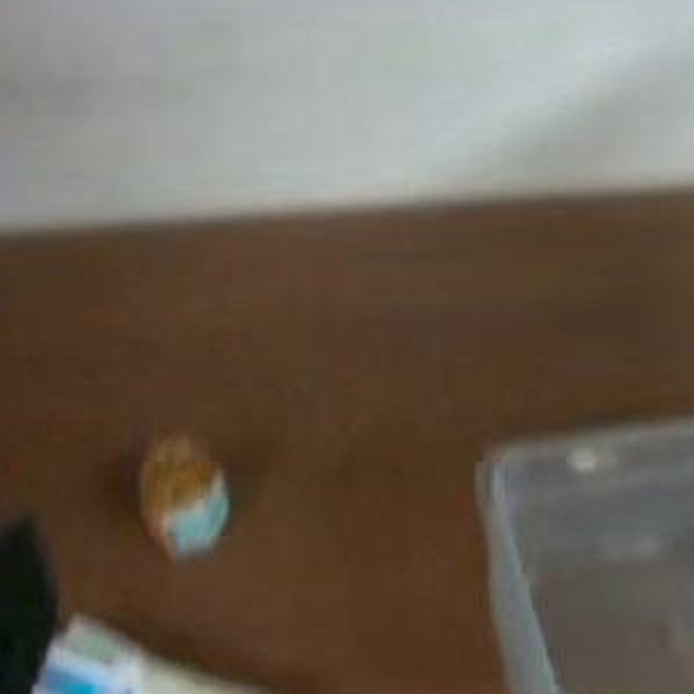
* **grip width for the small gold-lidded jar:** 4.3 centimeters
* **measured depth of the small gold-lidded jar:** 39.8 centimeters
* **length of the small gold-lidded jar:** 6.7 centimeters
